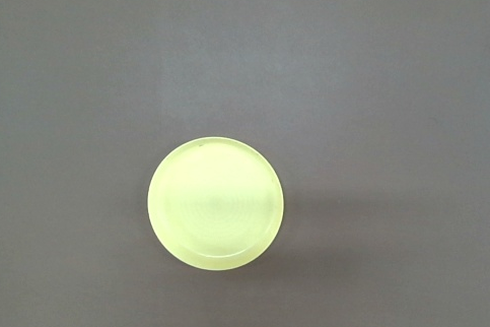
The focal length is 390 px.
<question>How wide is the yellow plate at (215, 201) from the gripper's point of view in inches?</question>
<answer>~7.3 inches.</answer>
